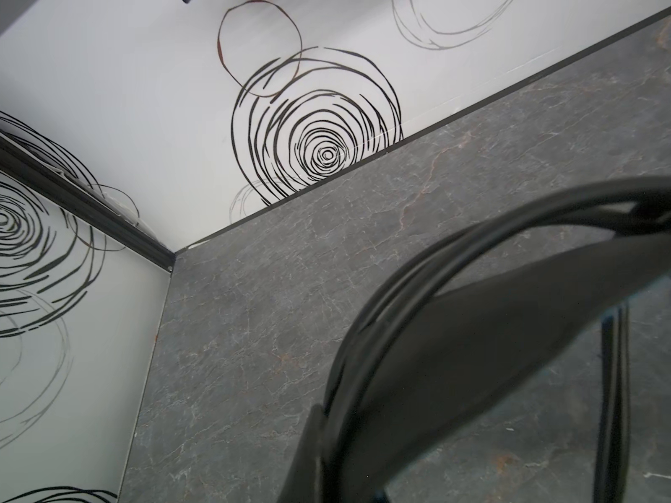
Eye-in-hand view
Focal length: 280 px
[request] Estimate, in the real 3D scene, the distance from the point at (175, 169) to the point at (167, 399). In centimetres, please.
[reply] 37.6 centimetres
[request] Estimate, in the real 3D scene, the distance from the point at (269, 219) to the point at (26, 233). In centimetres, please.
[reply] 37.7 centimetres
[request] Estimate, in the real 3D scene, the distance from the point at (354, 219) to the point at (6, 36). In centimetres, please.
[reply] 51.2 centimetres
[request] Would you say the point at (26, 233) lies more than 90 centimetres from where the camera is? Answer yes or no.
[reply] no
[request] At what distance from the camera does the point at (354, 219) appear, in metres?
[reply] 0.455 metres
